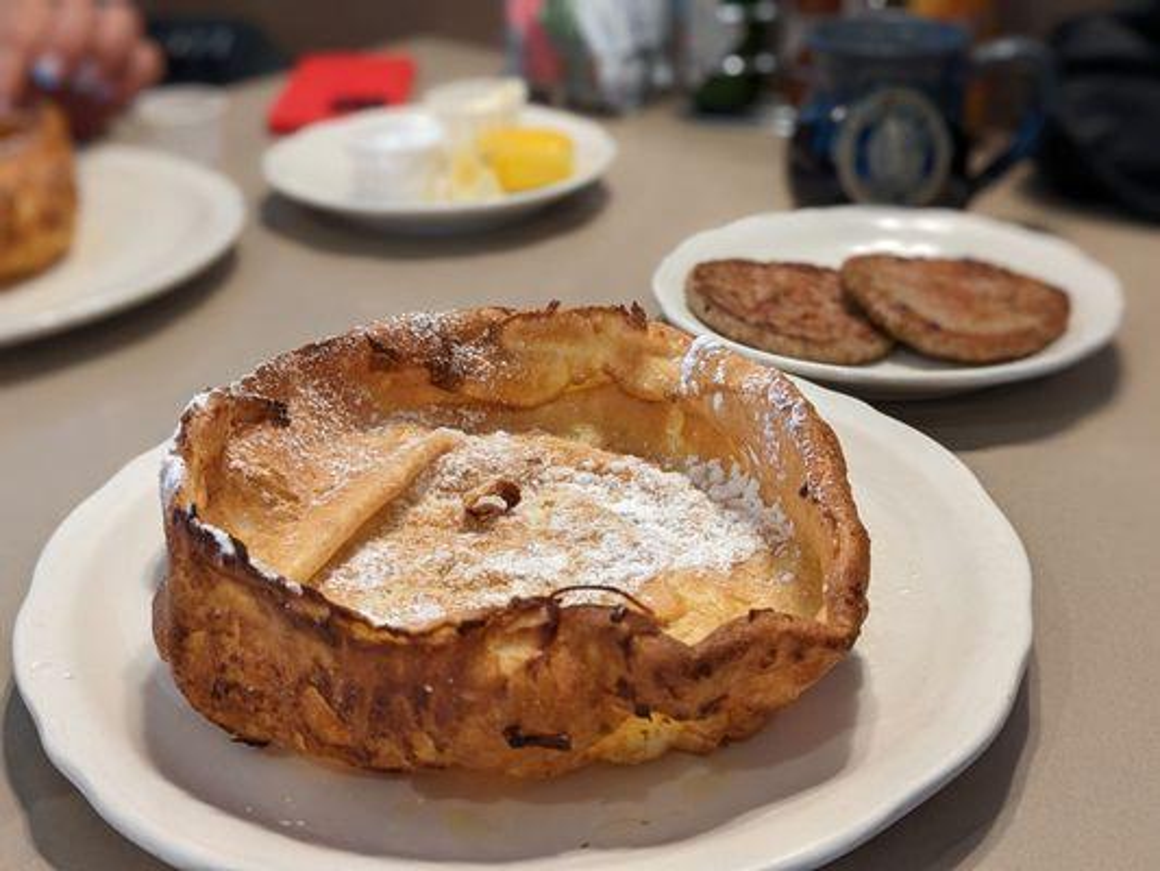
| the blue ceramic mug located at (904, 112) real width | 12cm |
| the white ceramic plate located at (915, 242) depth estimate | 85cm |
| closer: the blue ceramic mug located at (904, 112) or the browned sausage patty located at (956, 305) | the browned sausage patty |
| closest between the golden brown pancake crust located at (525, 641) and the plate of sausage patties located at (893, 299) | the golden brown pancake crust |
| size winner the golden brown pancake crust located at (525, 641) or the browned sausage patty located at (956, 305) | the golden brown pancake crust |
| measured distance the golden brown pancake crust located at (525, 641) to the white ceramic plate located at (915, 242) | 37cm |
